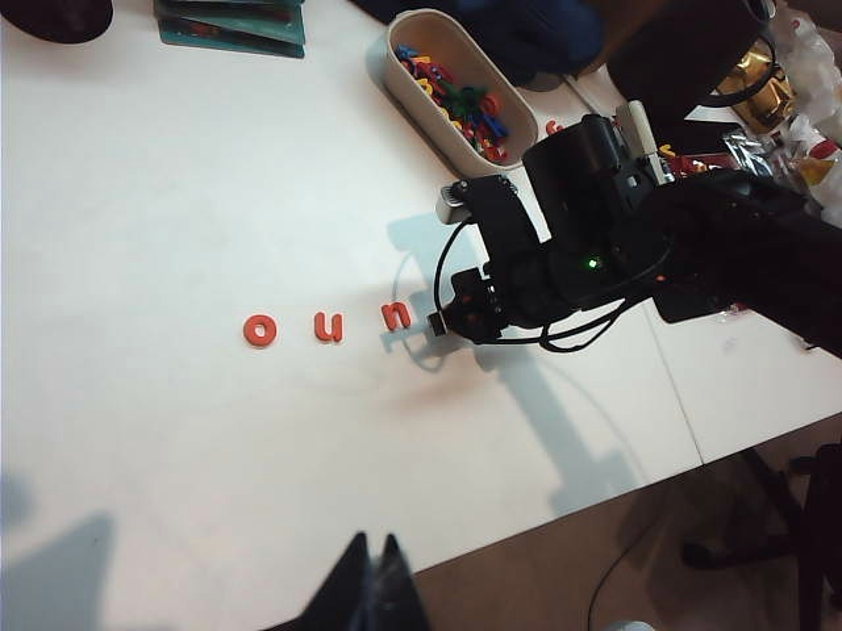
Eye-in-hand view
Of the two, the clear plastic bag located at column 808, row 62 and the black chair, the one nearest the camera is the clear plastic bag.
